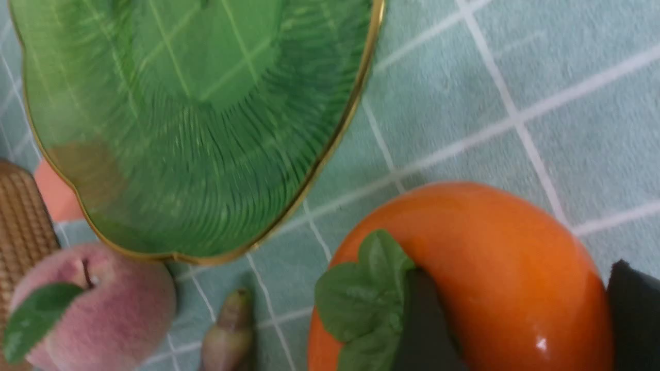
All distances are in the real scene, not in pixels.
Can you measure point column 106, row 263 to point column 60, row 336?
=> 40 mm.
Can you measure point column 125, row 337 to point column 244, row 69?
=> 143 mm.
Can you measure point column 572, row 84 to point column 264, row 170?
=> 130 mm.
